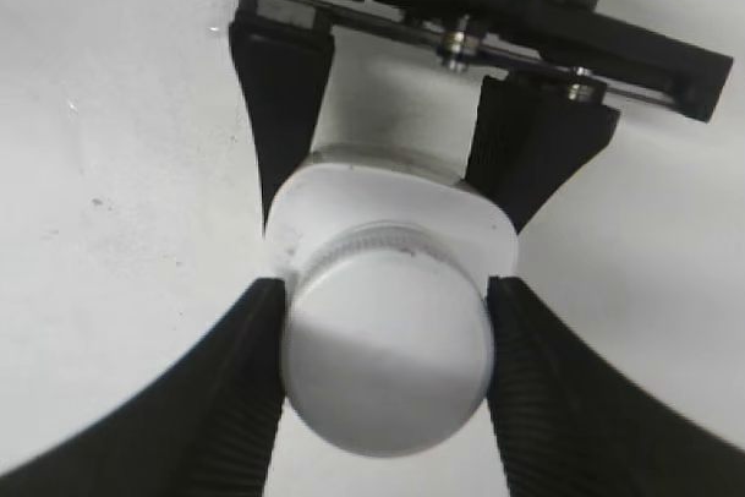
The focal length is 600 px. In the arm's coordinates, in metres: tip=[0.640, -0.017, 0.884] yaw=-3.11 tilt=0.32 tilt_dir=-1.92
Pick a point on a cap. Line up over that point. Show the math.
Cap: pixel (387, 351)
Where the gripper would land: (388, 326)
Error right in the picture ~ -0.003 m
Error up in the picture ~ 0.003 m
Picture right, in the arm's axes = (cos(yaw), sin(yaw)) = (cos(-3.11), sin(-3.11)) = (-1.000, -0.032)
Picture up, in the arm's axes = (-sin(yaw), cos(yaw)) = (0.032, -1.000)
Move = error right * picture right + error up * picture up = -0.003 * (-1.000, -0.032) + 0.003 * (0.032, -1.000) = (0.003, -0.003) m
New position = tip + move = (0.640, -0.017) + (0.003, -0.003) = (0.643, -0.020) m
Length of the move = sqrt(0.003**2 + (-0.003)**2) = 0.004 m
Lined up before moving (within 0.02 m)? 0.004 < 0.02, so yes
